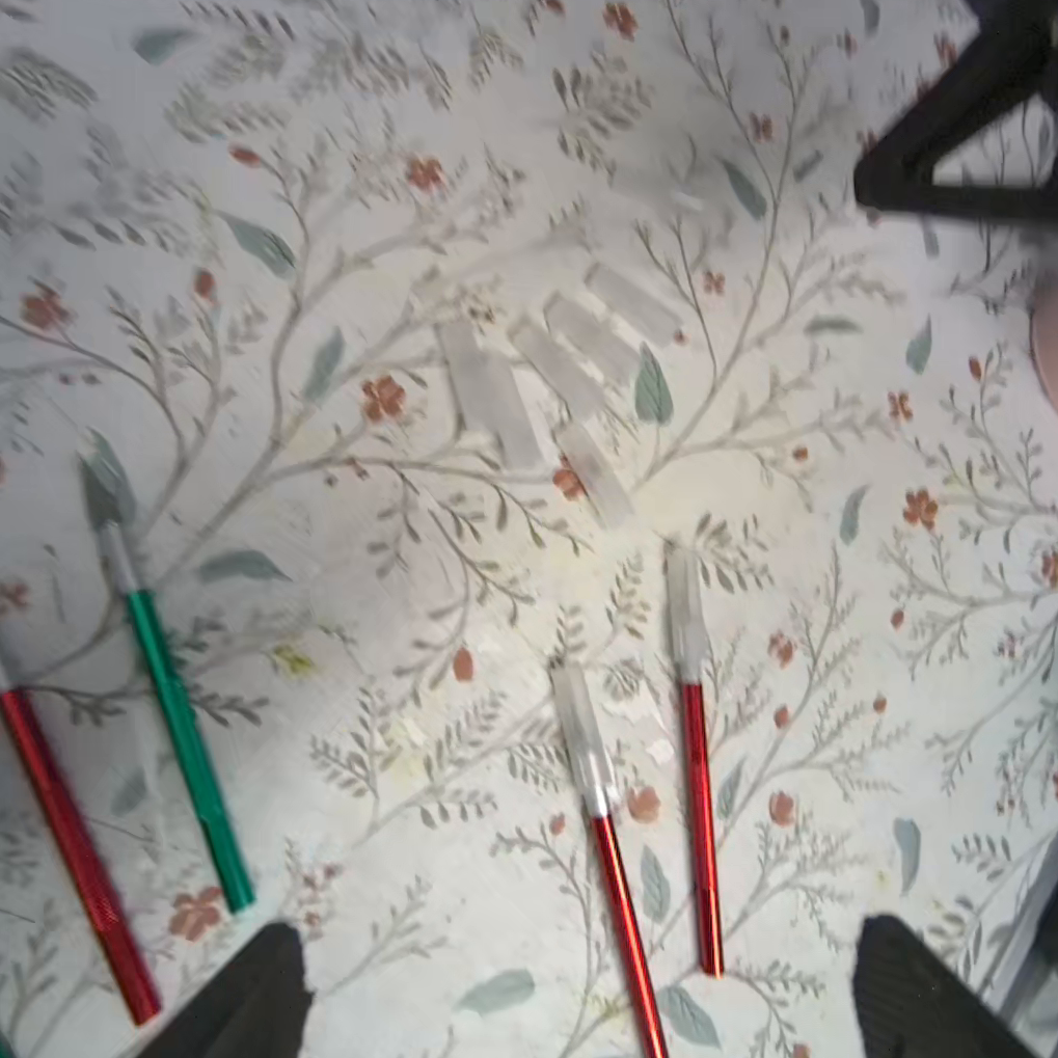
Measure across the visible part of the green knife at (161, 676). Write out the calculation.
Physical size: about 13.6 cm
Edges: (92, 459), (236, 910)
Size in the image = sqrt((236 - 92)^2 + (910 - 459)^2) = 473 px
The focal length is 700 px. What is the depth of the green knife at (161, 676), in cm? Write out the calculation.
Depth = focal length * physical size / size in the image = 700 * 13.6 / 473 = 20.1 cm
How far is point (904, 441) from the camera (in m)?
0.321
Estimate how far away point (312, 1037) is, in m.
0.206
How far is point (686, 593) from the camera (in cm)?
26.2
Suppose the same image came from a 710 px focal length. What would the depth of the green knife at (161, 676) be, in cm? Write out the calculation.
Depth = focal length * physical size / size in the image = 710 * 13.6 / 473 = 20.4 cm
